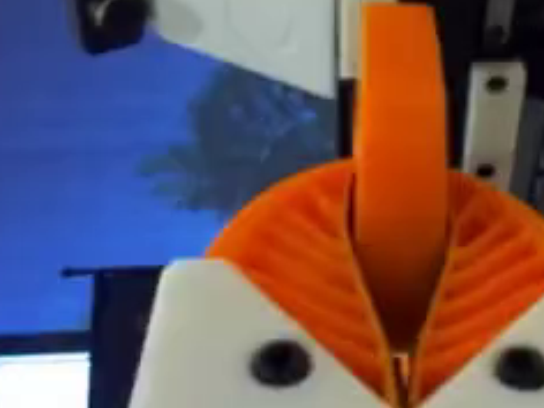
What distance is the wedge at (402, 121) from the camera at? about 0.6 ft
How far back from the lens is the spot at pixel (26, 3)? about 9.2 ft
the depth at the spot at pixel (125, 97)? about 8.7 ft
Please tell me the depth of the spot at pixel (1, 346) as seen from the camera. about 8.1 ft
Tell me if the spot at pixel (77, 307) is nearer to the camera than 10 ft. yes
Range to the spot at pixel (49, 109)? about 8.7 ft
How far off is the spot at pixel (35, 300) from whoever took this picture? about 8.2 ft
